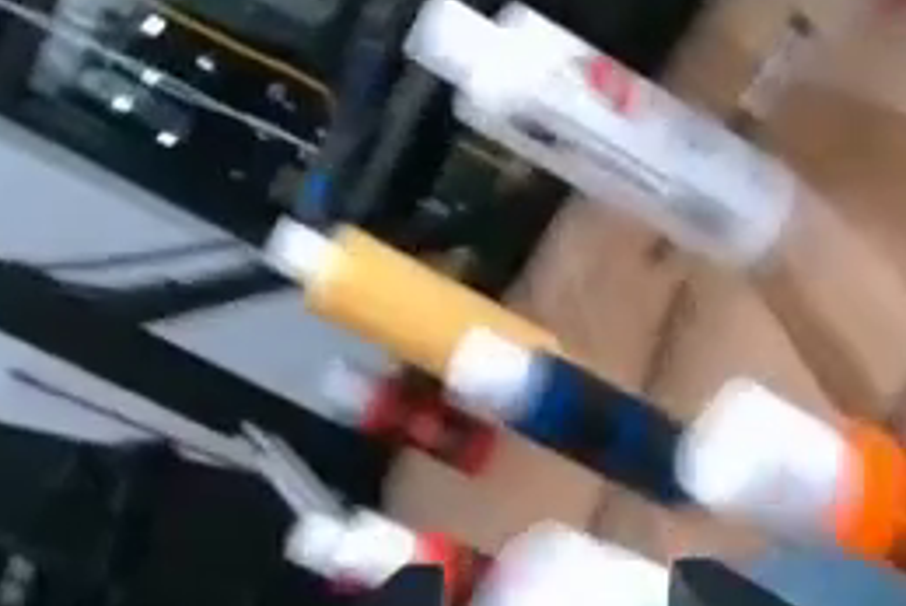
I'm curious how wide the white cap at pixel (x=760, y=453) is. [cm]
~3.3 cm.

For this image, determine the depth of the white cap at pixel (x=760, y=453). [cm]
~21.8 cm.

